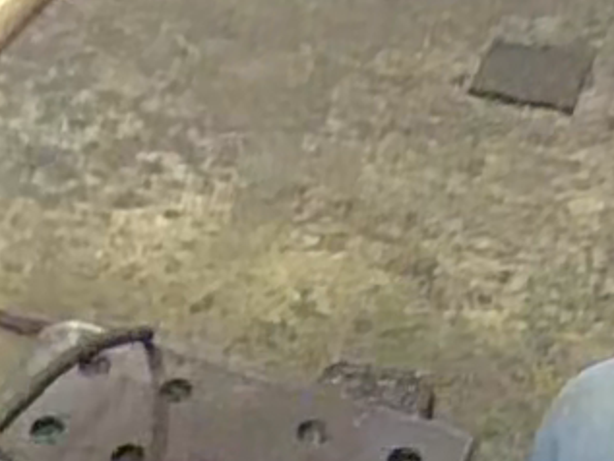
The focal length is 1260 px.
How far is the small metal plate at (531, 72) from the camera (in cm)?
129.9
